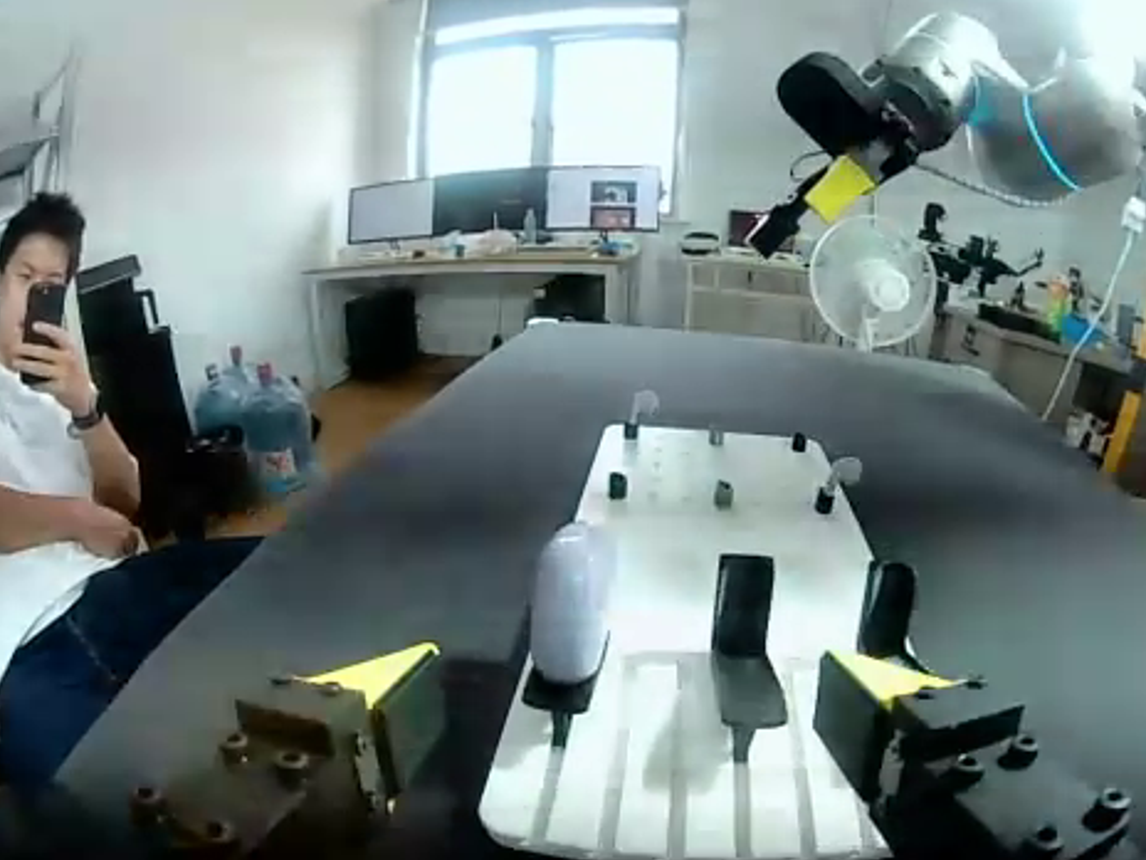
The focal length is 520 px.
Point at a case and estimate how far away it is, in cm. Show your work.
Location: (571, 604)
Edges: (531, 600), (607, 606)
Span in pixels = √((607 − 531)² + (606 − 600)²) = 76 px
Physical span ≈ 2.3 cm
Distance from the camera = focal length × physical span ÷ span in pixels = 520 × 2.3 ÷ 76 = 15.7 cm
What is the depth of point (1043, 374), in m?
1.224
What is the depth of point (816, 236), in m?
2.447
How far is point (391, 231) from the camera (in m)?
2.410
